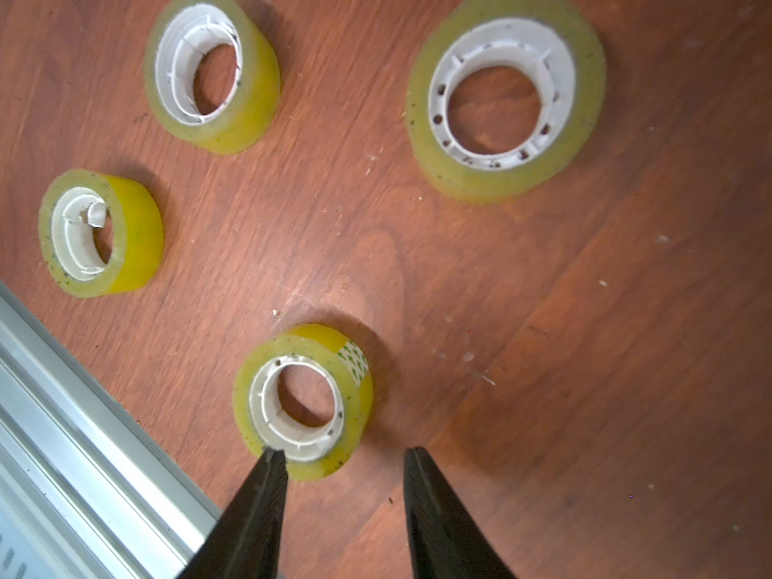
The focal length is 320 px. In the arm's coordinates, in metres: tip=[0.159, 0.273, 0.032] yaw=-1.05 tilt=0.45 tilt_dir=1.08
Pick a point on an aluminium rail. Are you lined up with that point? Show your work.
Aluminium rail: pixel (25, 351)
Spot straight below the gripper: (361, 450)
Error right in the picture ≈ -0.185 m
Error up in the picture ≈ 0.011 m
Picture right, in the arm's axes = (cos(yaw), sin(yaw)) = (cos(-1.05), sin(-1.05)) = (0.498, -0.867)
Picture up, in the arm's axes = (-sin(yaw), cos(yaw)) = (0.867, 0.498)
Move = error right · picture right + error up · picture up = -0.185 · (0.498, -0.867) + 0.011 · (0.867, 0.498) = (-0.083, 0.166) m
Goal = tip + move = (0.159, 0.273) + (-0.083, 0.166) = (0.076, 0.439) m
Length of the move = √((-0.083)² + 0.166²) = 0.186 m
Lined up (within 0.02 m)? 0.186 ≥ 0.02, so no
